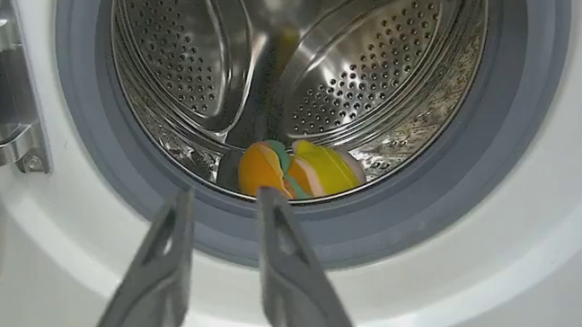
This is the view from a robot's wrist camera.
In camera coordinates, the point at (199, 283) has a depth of 39.5cm.
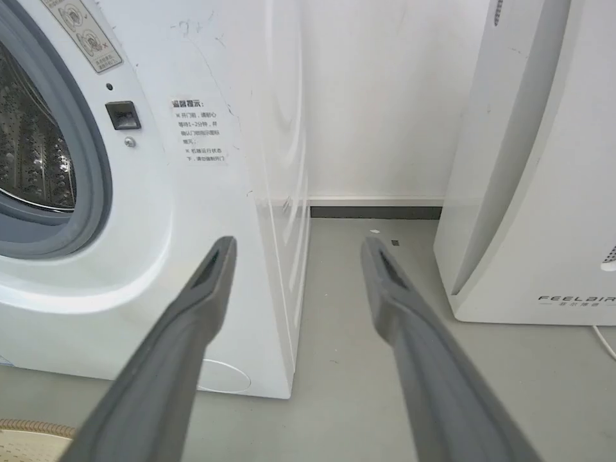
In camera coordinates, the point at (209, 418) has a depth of 51.5cm.
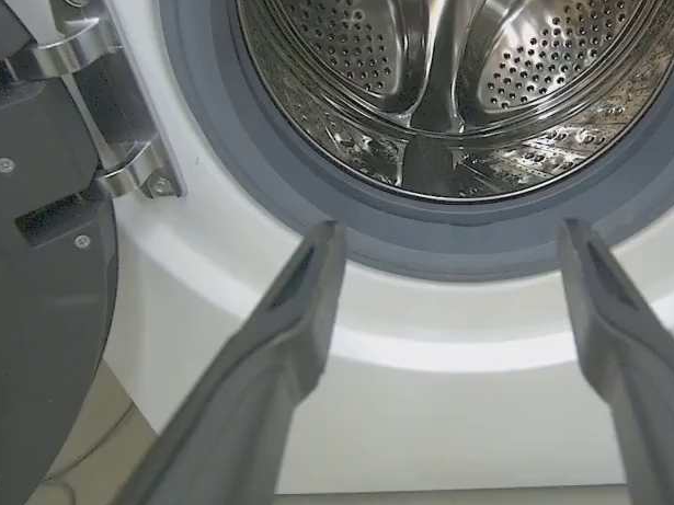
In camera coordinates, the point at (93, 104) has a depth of 34.6cm.
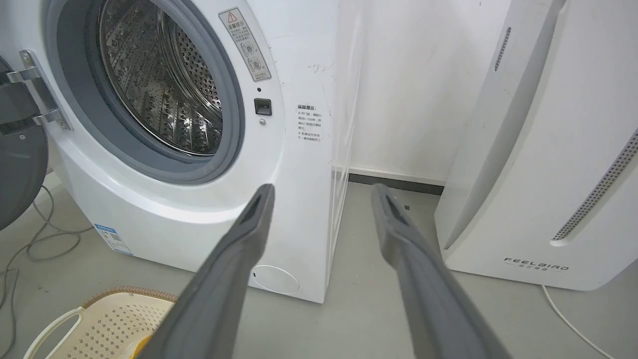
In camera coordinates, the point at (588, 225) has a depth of 46.5cm.
